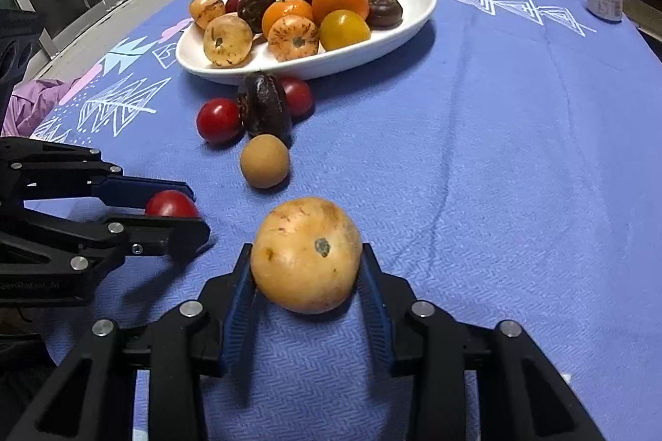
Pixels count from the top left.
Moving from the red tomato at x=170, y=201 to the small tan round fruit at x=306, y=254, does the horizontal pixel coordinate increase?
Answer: Yes
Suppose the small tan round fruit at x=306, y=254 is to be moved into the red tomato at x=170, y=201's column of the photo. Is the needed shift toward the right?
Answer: No
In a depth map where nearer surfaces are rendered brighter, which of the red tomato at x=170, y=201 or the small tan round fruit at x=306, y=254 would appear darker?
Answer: The red tomato
